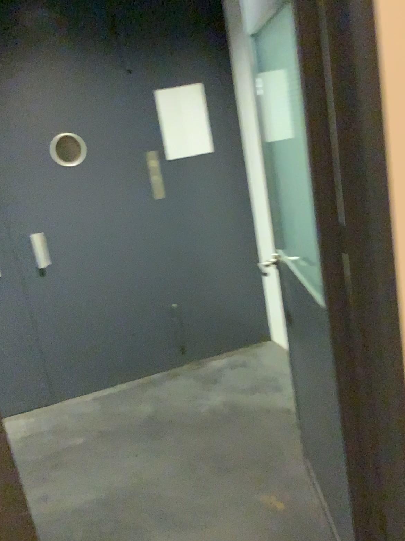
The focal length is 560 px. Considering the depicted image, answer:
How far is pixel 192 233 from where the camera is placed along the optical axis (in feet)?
12.1

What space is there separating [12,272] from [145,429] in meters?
1.24

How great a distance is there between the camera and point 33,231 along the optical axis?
133 inches

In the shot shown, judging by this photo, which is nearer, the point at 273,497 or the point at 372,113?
the point at 372,113

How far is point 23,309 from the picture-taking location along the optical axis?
3470 millimetres

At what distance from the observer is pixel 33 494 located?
268 cm

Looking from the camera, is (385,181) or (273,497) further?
(273,497)

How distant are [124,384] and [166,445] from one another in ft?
2.85

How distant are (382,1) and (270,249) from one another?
269cm

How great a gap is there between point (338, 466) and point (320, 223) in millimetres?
944

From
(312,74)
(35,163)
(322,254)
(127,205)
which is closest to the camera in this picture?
(312,74)

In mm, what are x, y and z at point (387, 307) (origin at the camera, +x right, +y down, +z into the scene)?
(421, 82, 1257)

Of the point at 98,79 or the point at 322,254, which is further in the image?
the point at 98,79

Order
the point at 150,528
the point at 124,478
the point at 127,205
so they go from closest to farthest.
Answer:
the point at 150,528
the point at 124,478
the point at 127,205

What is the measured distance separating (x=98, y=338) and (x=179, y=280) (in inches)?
25.5

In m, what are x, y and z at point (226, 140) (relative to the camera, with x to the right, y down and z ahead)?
(0.16, -0.85, 3.64)

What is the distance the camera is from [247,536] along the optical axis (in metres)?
2.18

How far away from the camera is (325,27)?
1.18 m

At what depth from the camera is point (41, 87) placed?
3221 millimetres

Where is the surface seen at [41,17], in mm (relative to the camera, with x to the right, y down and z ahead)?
(-908, -1425, 3147)

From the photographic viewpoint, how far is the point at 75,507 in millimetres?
2529

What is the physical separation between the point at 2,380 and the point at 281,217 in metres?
2.07

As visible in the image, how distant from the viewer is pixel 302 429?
2.02 meters
